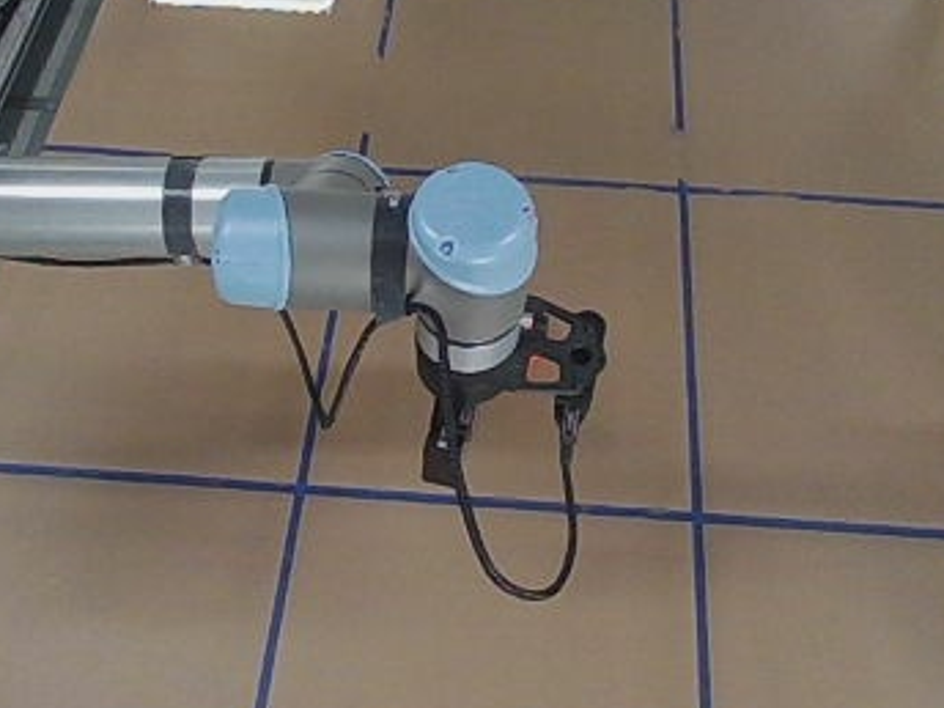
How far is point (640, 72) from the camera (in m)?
1.35
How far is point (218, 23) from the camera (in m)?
1.40
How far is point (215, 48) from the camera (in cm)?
137.4
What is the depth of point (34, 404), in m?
1.08
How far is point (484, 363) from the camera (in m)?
0.69
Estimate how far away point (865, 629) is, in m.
0.95
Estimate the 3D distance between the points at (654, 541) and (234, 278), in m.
0.58
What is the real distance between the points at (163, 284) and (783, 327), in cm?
70.3
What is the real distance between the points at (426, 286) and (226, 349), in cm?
57.6
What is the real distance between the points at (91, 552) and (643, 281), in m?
0.64
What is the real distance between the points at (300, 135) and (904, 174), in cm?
75.6
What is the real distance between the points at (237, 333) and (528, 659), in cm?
46.0
